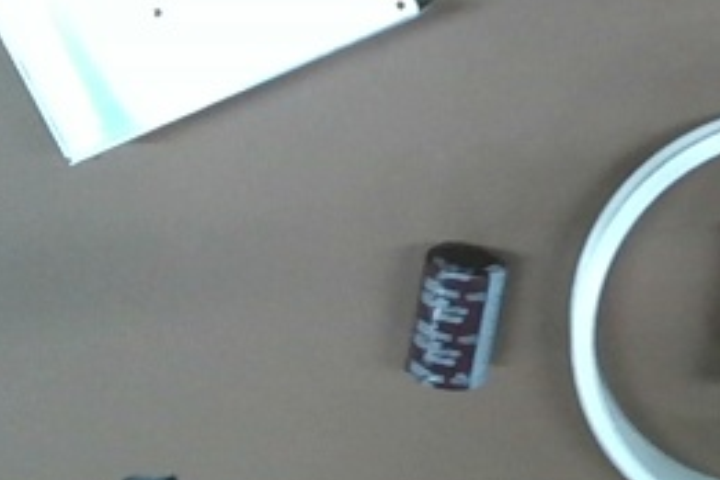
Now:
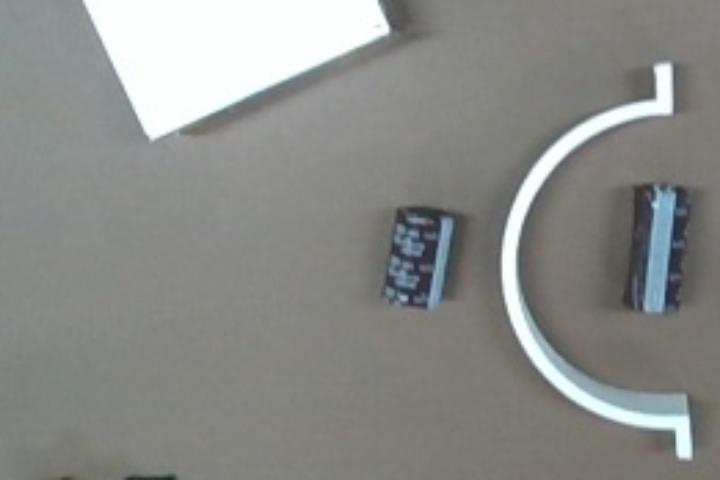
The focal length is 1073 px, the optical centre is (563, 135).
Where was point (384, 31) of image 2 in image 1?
[409, 11]
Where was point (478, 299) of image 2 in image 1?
[537, 368]
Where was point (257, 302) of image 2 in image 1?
[234, 366]
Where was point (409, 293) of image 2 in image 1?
[444, 372]
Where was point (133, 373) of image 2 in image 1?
[69, 455]
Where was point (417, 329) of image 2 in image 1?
[454, 408]
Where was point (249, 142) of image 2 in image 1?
[216, 152]
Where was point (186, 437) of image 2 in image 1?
out of view
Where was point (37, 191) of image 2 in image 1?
out of view
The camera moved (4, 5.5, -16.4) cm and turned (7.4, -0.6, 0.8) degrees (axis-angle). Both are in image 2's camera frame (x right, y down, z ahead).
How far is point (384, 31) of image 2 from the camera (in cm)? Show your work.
In image 1: (409, 11)
Lens distortion: small
Without the rotation = (409, 11) rotated by (-7.4, 0.6, -0.8) degrees = (421, 152)
Shift in y = 152 - 31 = 121 px
Pixels from centre = 152 - 135 = 17 px
Depth = (focal length × move down - pixels from centre × move ahead) / shift = (1073 × 5.5 - 17 × (-16.4)) / 121 = (5901.5 - (-278.8)) / 121 = 6180.3 / 121 = 51.1 cm
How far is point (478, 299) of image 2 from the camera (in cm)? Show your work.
In image 1: (537, 368)
Lens distortion: small
Without the rotation = (537, 368) rotated by (-7.4, 0.6, -0.8) degrees = (552, 518)
Shift in y = 518 - 299 = 219 px
Pixels from centre = 518 - 135 = 383 px
Depth = (focal length × move down - pixels from centre × move ahead) / shift = (1073 × 5.5 - 383 × (-16.4)) / 219 = (5901.5 - (-6281.2)) / 219 = 12182.7 / 219 = 55.6 cm
